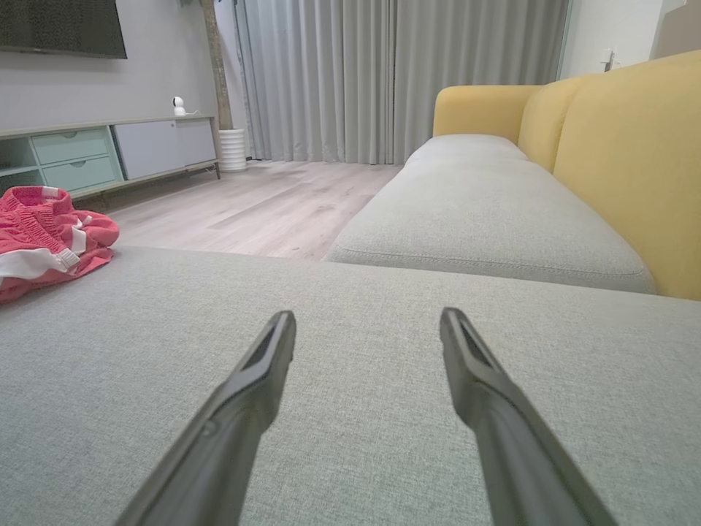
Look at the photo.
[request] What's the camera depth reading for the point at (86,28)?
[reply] 2.28 m
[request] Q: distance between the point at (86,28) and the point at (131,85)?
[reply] 0.45 m
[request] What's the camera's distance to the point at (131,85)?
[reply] 2.70 m
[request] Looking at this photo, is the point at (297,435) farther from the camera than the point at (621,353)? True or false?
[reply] false
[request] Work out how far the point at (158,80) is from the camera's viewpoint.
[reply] 2.91 m
